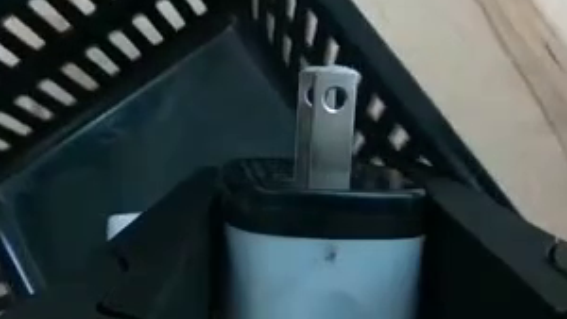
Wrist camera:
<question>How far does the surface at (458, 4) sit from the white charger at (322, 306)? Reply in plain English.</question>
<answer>Estimated: 4.1 inches.</answer>
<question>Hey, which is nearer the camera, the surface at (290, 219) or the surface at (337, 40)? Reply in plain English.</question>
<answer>The surface at (290, 219) is nearer.</answer>
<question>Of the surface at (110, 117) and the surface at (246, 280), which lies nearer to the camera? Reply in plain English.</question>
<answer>It looks like the surface at (246, 280) is nearer.</answer>
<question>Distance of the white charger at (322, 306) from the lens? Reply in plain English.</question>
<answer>The white charger at (322, 306) sits about 3.3 inches away.</answer>
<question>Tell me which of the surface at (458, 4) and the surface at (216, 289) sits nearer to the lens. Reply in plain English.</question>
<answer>That's the surface at (216, 289).</answer>
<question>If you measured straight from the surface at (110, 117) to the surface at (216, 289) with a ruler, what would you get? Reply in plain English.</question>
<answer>It comes to 3.3 inches.</answer>
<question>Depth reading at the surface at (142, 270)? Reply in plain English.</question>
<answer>Maybe 2.7 inches.</answer>
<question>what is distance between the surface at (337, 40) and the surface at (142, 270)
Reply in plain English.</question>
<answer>Somewhere around 2.4 inches.</answer>
